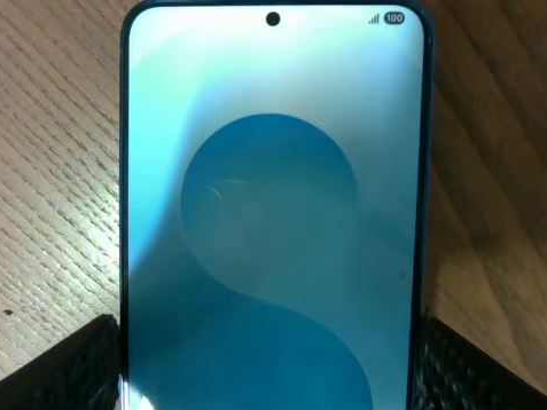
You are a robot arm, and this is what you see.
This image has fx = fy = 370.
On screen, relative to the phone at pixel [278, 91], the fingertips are lower.
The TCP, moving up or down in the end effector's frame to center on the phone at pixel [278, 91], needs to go 6 cm up.
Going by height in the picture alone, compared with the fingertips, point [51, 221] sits higher.
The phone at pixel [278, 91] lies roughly 6 cm from the fingertips.
